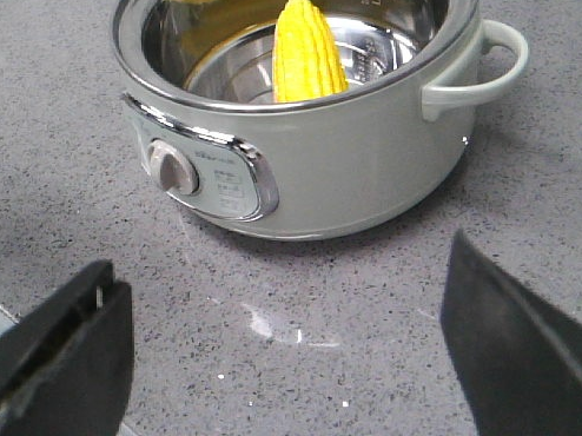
Q1. A speaker who always confuses left and right asks for 'the right one' of the pot side handle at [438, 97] and the corn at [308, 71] in this picture. Which do they actually want, the corn or the pot side handle?
A) the corn
B) the pot side handle
A1. A

Q2. A curtain drawn across the picture starting from the left side would cover which first, the pot side handle or the corn?
A) the pot side handle
B) the corn
A2. B

